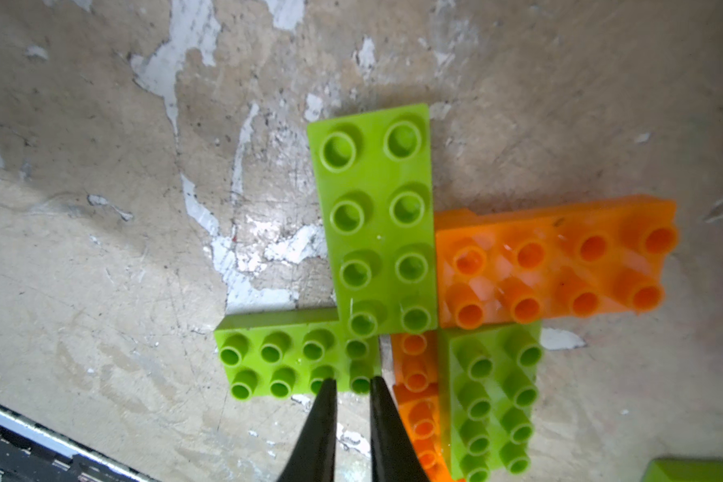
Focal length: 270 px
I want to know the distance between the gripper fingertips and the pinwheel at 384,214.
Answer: Approximately 2.4 inches.
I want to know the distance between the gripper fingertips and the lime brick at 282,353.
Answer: Approximately 1.1 inches.
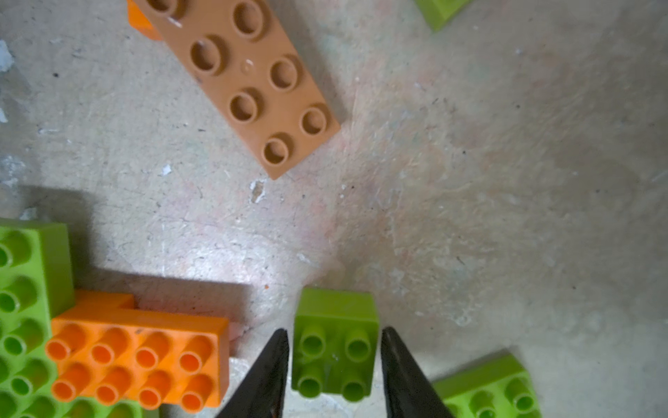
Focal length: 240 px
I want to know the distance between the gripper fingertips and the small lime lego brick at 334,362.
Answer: Approximately 0.3 inches.
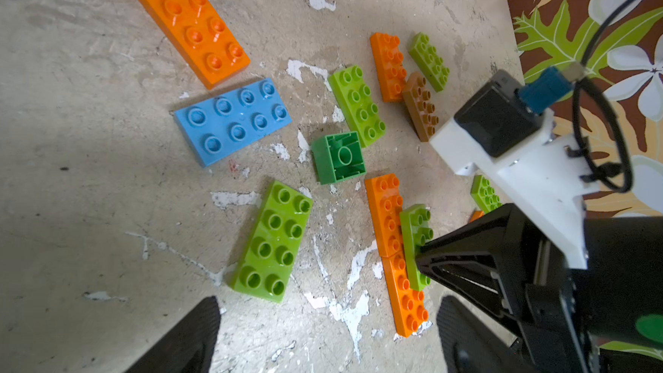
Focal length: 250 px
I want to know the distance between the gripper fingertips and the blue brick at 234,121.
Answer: Approximately 4.4 inches.
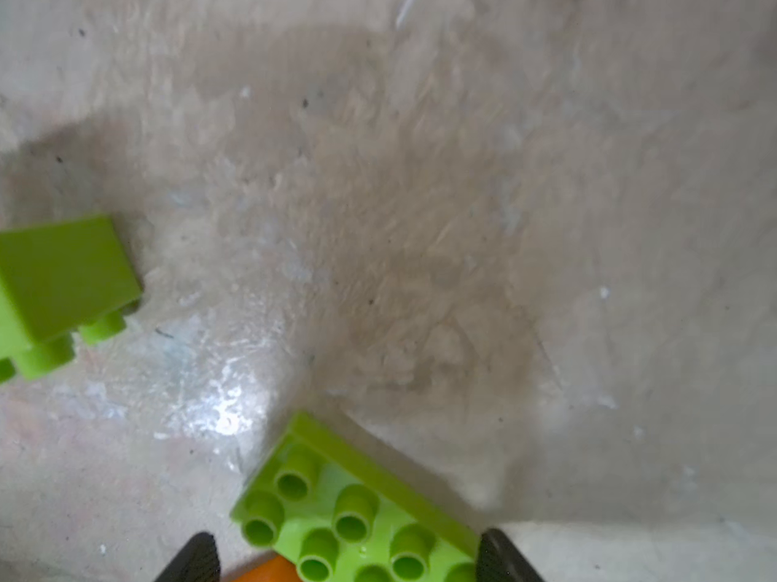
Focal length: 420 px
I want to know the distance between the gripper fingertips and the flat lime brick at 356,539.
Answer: Approximately 0.2 inches.
